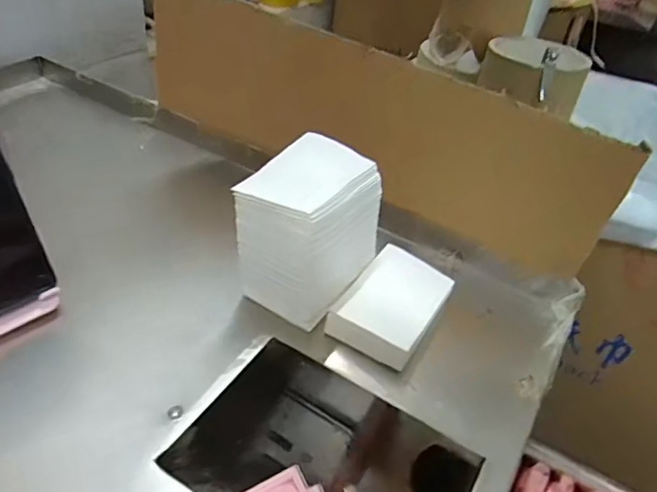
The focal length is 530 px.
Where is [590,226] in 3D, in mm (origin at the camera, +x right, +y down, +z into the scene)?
(207, -15, 421)

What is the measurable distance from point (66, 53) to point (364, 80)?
457 millimetres

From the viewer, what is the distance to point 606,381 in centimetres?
60.8

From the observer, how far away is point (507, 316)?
485mm

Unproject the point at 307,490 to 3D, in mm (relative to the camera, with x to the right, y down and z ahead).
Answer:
(-13, 144, 315)

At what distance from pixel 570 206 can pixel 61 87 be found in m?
0.633

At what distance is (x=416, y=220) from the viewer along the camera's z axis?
0.504 metres

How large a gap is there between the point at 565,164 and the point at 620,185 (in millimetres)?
41

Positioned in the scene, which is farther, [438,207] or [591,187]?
[438,207]

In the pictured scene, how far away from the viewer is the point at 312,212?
35.9 cm

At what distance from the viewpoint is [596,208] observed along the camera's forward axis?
0.411 meters

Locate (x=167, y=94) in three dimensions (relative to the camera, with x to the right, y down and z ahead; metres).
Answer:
(-0.181, -0.170, 0.596)

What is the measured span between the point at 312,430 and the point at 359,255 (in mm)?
192

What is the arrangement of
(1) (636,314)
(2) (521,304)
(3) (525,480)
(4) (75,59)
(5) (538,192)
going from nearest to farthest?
(3) (525,480)
(5) (538,192)
(2) (521,304)
(1) (636,314)
(4) (75,59)

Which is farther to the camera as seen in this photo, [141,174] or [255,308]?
[141,174]

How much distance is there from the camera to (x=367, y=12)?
3.805ft

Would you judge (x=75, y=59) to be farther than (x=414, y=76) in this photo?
Yes

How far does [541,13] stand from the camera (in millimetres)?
674

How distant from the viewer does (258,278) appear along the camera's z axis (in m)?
0.421

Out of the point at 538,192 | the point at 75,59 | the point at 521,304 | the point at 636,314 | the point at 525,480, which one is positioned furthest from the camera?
the point at 75,59

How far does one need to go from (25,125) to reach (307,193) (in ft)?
1.350

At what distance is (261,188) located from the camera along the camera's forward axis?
0.380m

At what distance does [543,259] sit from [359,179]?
0.179 metres
